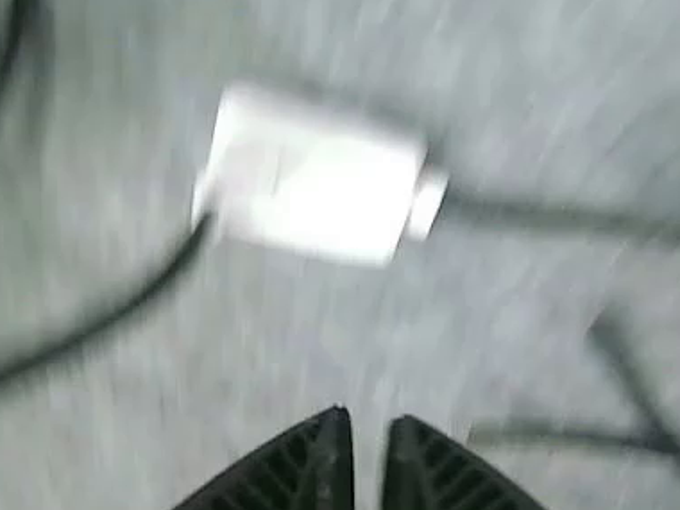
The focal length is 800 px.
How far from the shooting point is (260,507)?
107 mm

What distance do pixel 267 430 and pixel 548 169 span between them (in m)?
0.11

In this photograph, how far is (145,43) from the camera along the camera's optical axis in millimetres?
209

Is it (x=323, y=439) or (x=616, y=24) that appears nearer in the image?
(x=323, y=439)

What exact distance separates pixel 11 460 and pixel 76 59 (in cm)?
11.9

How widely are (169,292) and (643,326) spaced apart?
0.13 m

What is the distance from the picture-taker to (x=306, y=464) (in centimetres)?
11.7

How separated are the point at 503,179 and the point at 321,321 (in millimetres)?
63

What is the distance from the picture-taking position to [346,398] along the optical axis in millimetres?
231

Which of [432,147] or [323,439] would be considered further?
[432,147]

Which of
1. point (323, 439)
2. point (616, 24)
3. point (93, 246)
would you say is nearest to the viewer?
point (323, 439)

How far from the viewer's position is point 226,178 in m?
0.20

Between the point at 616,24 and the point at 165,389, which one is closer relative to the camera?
the point at 616,24

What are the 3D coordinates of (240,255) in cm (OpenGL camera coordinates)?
(-2.7, 0.0, -22.1)

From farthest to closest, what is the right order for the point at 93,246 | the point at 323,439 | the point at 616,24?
the point at 93,246 → the point at 616,24 → the point at 323,439

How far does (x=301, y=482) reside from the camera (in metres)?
0.11

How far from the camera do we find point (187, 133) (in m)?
0.21

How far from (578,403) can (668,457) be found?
33 millimetres

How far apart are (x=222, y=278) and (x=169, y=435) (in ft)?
0.17

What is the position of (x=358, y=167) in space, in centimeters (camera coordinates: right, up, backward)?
(0.5, 2.1, -19.4)

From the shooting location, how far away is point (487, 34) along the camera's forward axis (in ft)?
0.66

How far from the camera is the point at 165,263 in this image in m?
0.22

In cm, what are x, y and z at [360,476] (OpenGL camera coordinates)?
(0.6, -6.7, -23.9)
